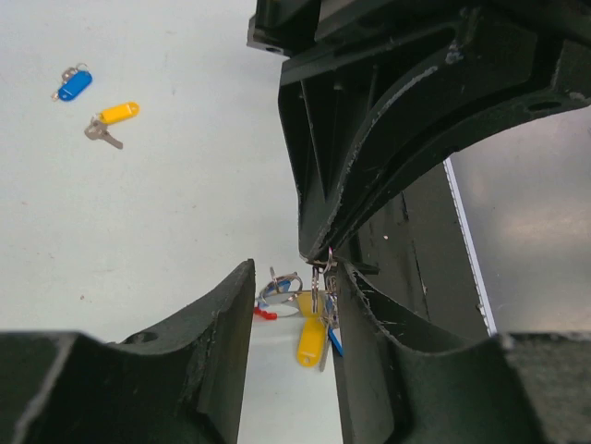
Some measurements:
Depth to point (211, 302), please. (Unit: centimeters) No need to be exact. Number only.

10

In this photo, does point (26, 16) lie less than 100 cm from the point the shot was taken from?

yes

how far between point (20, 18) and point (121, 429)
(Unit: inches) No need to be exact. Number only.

26

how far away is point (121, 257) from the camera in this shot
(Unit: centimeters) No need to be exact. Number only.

38

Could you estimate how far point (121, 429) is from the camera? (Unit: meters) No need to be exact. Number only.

0.05

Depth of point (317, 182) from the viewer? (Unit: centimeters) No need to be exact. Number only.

16

